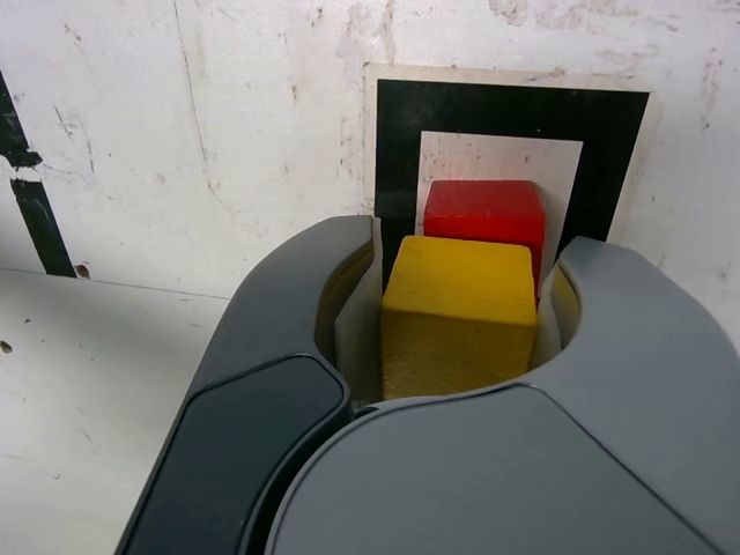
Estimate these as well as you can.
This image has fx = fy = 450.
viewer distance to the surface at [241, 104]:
185 millimeters
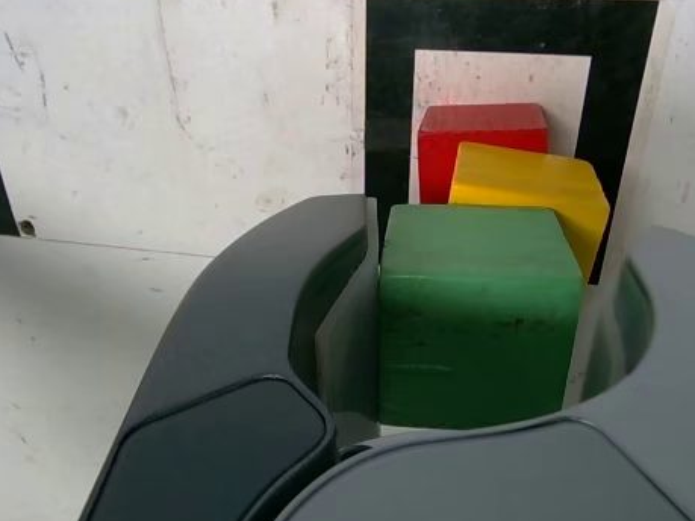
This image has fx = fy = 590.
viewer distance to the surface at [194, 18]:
224 millimeters
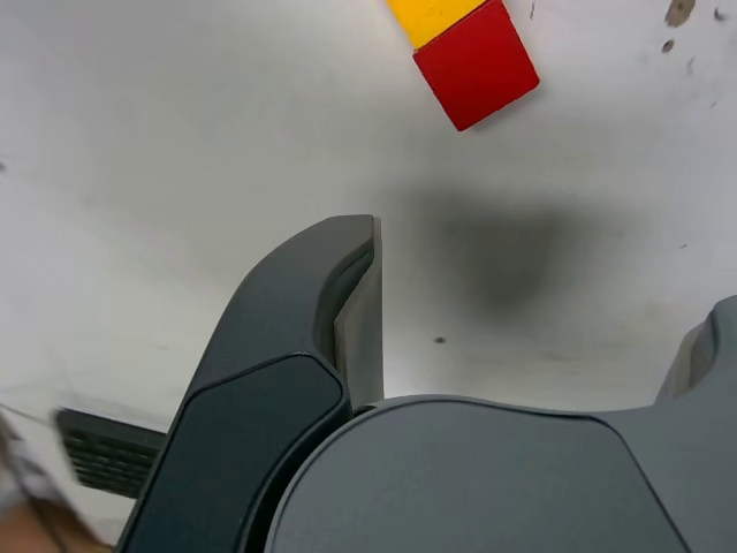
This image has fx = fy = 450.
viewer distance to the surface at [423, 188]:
252 millimeters
